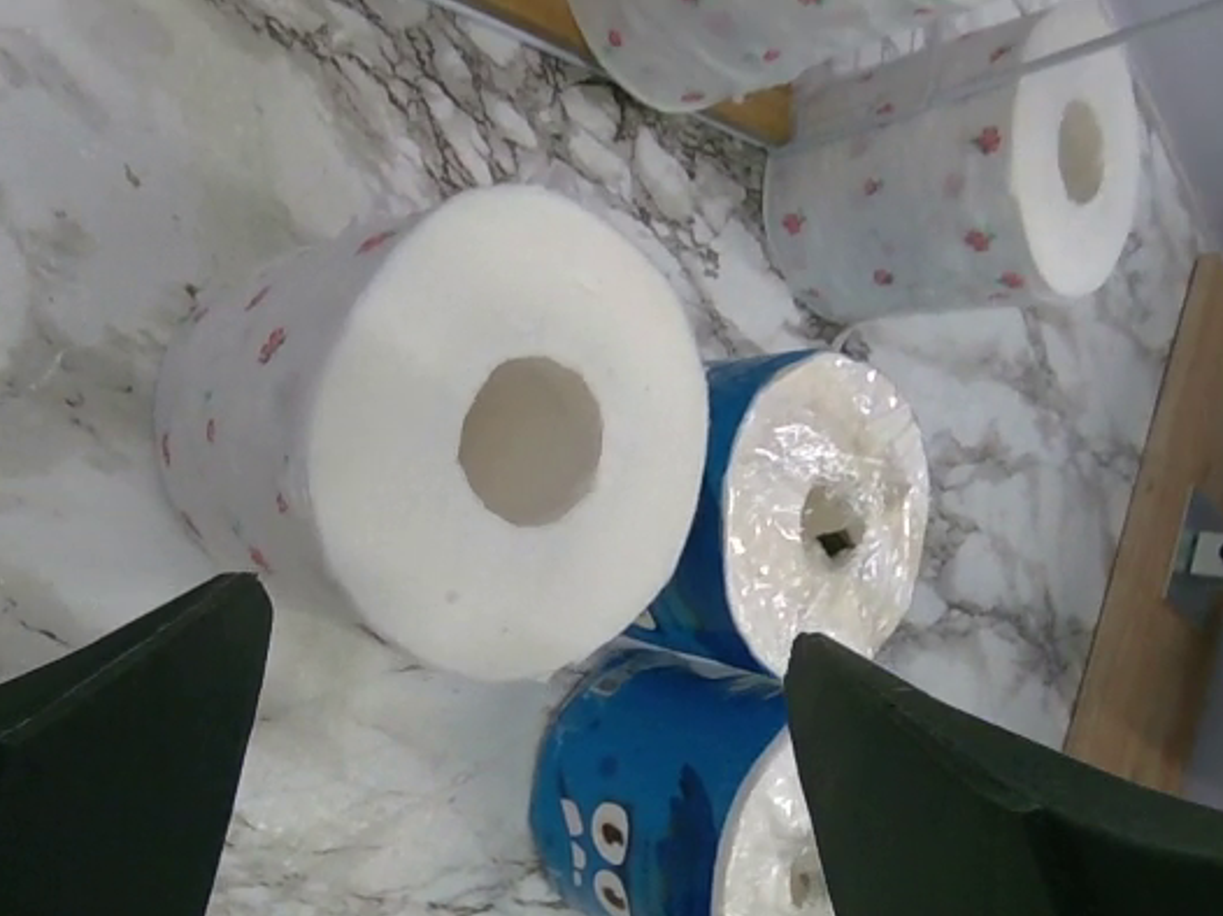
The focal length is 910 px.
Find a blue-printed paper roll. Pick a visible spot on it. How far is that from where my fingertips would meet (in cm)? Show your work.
Where the fingertips would meet: at (513, 656), depth ~ 14.9 cm
Blue-printed paper roll: at (812, 512), depth ~ 28.6 cm
Ahead = object depth - fingertip depth = 28.6 - 14.9 = 13.7 cm
Right of the fingertips ~ 8.8 cm
Down from the fingertips ~ -2.8 cm
Straight-line distance = sqrt(ahead**2 + right**2 + down**2) = sqrt(13.7**2 + 8.8**2 + (-2.8)**2) = 16.5 cm
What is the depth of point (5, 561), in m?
0.245
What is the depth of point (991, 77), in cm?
32.5
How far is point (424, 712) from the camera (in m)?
0.330
